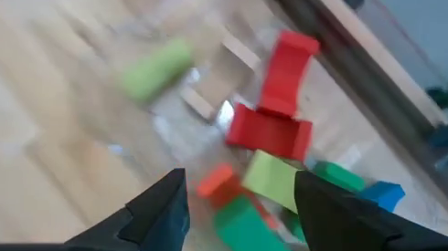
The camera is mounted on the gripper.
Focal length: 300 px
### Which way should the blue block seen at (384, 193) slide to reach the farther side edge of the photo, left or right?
Left

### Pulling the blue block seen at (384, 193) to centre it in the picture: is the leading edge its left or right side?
Left

